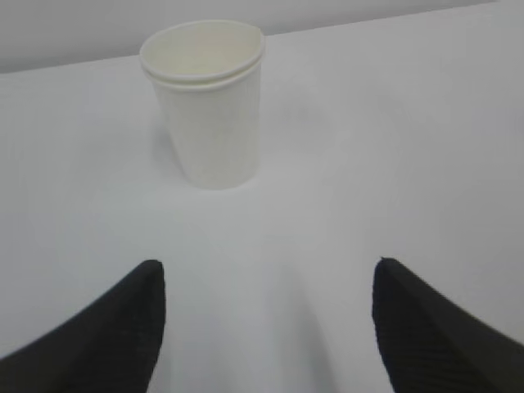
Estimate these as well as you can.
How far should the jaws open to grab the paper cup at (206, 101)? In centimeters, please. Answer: 5.6 cm wide.
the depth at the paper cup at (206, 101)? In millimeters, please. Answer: I'd estimate 211 mm.
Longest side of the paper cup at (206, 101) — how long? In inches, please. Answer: It comes to about 4.0 in.
